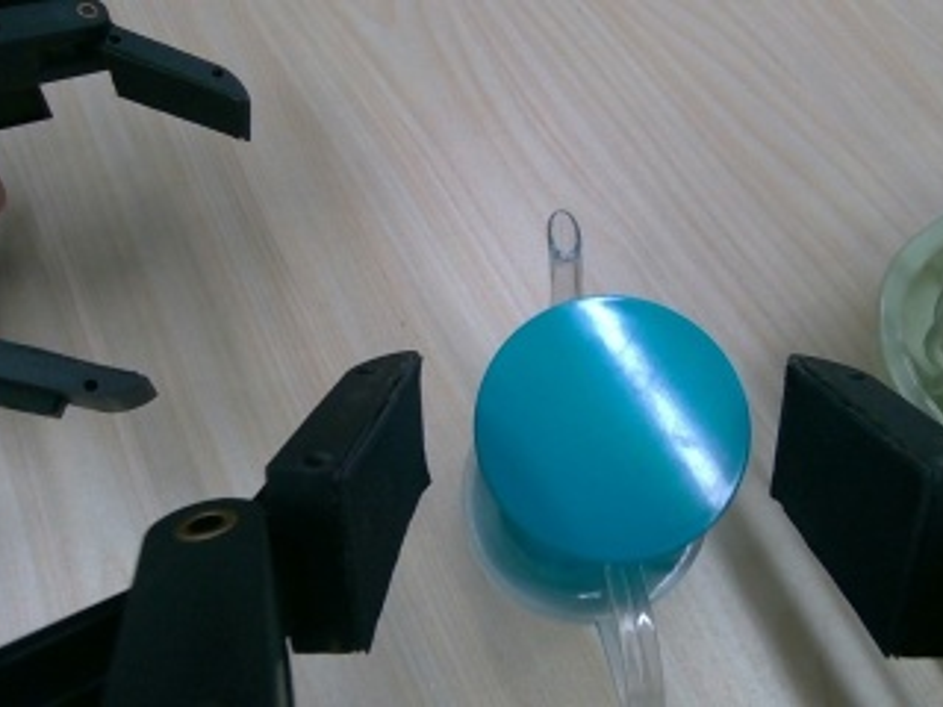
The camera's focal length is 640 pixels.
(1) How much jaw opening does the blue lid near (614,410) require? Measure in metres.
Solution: 0.042 metres
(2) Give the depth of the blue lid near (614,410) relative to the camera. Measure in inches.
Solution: 3.9 inches
